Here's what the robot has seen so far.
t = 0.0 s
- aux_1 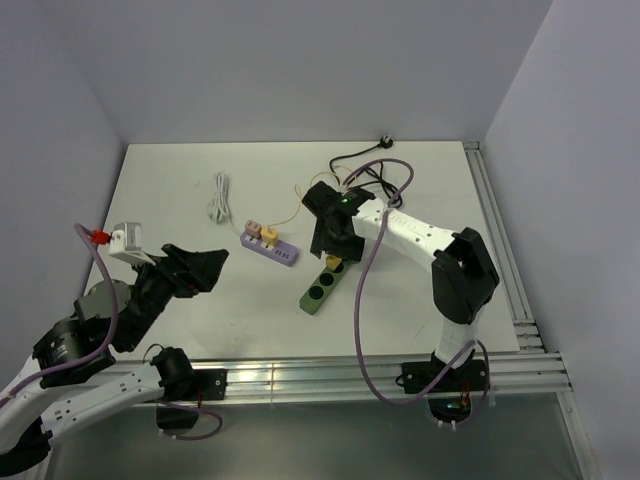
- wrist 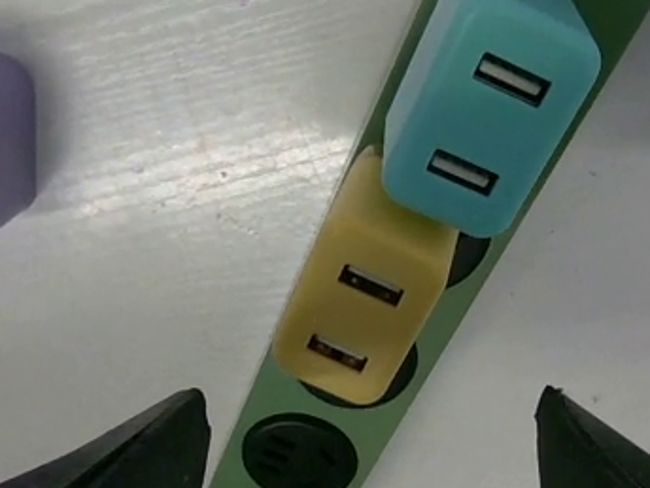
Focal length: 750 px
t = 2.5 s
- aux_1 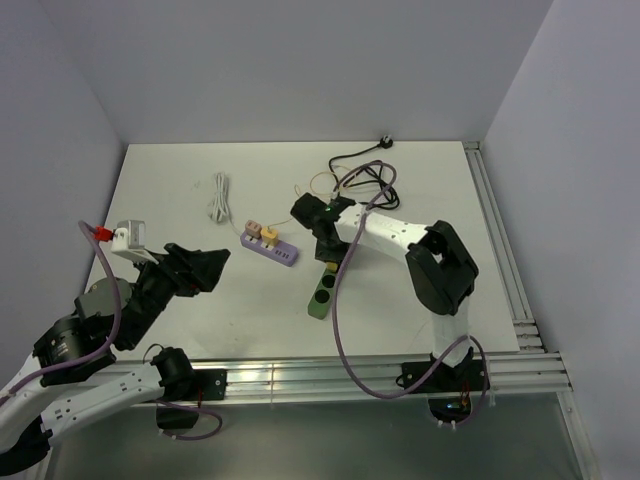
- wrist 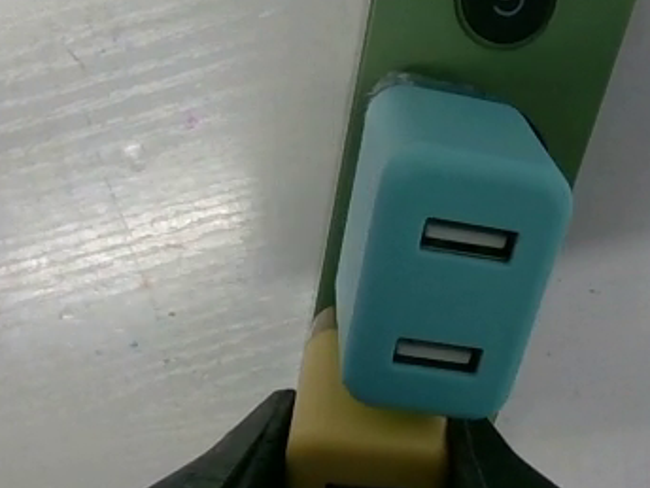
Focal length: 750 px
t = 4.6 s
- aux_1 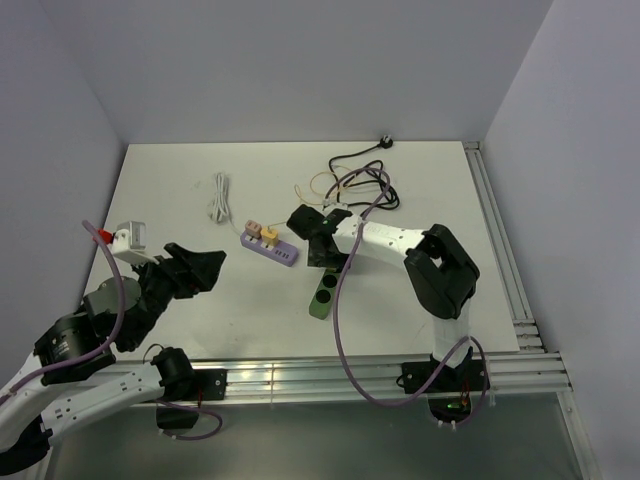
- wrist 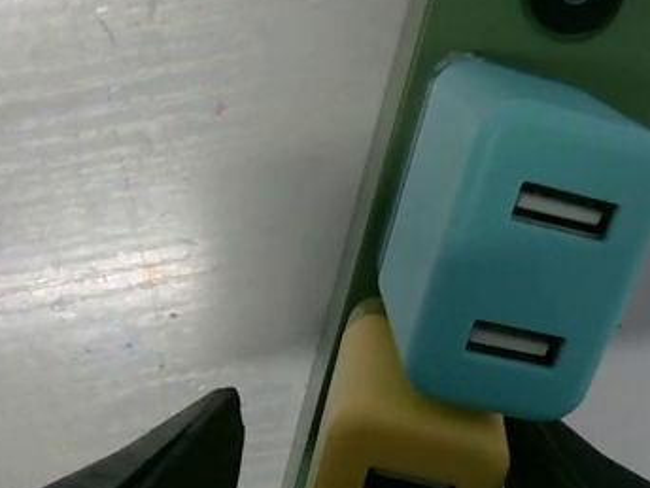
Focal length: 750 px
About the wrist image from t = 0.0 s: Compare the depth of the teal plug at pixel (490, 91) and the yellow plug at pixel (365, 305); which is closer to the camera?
teal plug

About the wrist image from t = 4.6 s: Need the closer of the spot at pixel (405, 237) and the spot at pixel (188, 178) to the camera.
spot at pixel (405, 237)

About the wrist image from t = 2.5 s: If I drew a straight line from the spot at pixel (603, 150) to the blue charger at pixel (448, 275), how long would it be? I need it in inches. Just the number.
3.1

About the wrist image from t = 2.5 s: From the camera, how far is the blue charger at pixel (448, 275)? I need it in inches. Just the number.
3.9

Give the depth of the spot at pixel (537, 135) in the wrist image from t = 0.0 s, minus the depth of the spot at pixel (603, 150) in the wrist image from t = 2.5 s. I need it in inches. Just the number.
-1.3

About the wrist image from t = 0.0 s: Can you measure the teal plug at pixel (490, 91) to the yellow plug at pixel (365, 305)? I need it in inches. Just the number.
1.9

